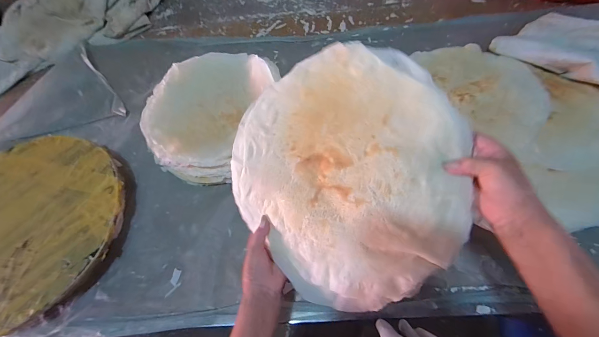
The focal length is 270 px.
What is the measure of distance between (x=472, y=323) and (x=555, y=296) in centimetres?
114.0

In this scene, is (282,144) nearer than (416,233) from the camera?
No

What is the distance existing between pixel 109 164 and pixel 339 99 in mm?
552

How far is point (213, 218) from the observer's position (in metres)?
0.60

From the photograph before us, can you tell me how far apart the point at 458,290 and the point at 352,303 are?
26.3 cm

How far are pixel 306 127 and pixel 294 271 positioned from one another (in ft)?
0.74

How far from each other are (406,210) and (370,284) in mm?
109

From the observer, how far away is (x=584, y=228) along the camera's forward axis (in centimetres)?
53.6

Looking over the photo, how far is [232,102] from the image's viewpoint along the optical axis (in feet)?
2.32

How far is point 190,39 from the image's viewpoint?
0.90 m

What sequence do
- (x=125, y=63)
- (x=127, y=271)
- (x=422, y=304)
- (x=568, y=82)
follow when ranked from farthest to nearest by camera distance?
(x=125, y=63)
(x=568, y=82)
(x=127, y=271)
(x=422, y=304)

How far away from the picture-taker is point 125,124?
739mm

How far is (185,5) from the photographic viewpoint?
1007 mm

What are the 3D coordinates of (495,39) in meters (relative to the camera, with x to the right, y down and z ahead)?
(0.524, -0.344, 0.710)

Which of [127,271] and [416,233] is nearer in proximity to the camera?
[416,233]

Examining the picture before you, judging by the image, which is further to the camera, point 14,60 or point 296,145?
point 14,60

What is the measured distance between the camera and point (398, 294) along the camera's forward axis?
33.9 centimetres

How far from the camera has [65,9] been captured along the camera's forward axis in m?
0.90

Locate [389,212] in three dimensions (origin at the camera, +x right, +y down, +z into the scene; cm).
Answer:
(12.1, 5.9, 35.6)

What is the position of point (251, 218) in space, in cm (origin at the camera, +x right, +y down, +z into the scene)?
(-8.4, 8.8, 46.5)

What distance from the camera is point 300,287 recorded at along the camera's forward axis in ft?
1.37

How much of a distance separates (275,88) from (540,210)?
0.38m

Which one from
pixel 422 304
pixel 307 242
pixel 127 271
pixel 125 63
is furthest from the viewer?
pixel 125 63
